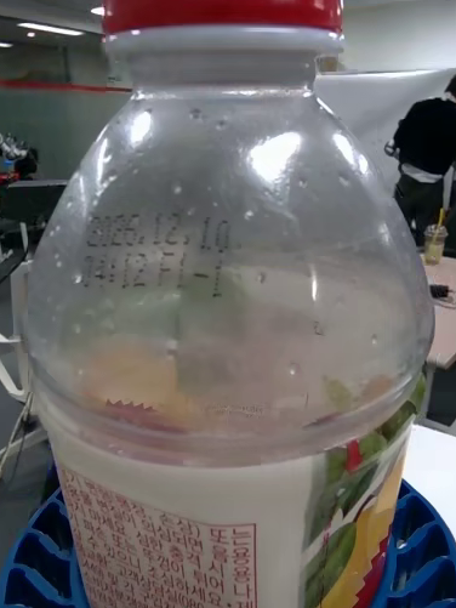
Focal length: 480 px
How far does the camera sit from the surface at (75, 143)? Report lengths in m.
About 7.49 meters from the camera.
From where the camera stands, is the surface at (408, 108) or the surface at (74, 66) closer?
The surface at (408, 108) is closest.
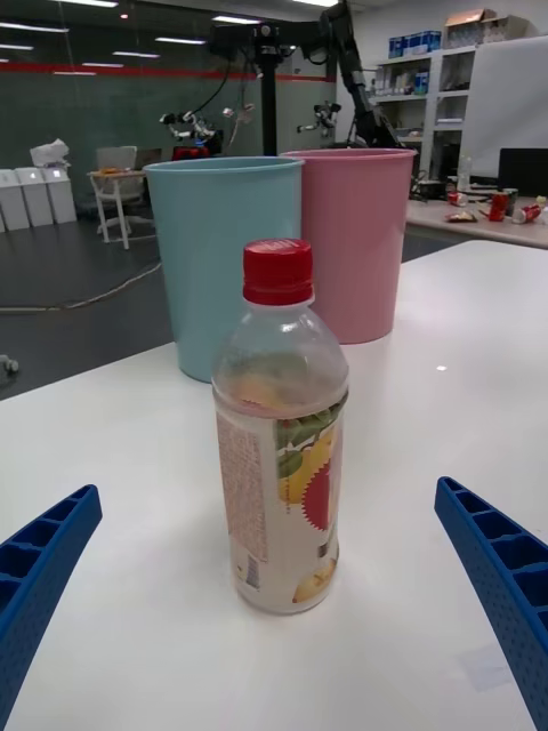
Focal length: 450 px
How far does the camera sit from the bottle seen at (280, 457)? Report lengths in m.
About 0.21 meters from the camera.
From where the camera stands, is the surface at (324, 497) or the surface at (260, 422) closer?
The surface at (260, 422) is closest.
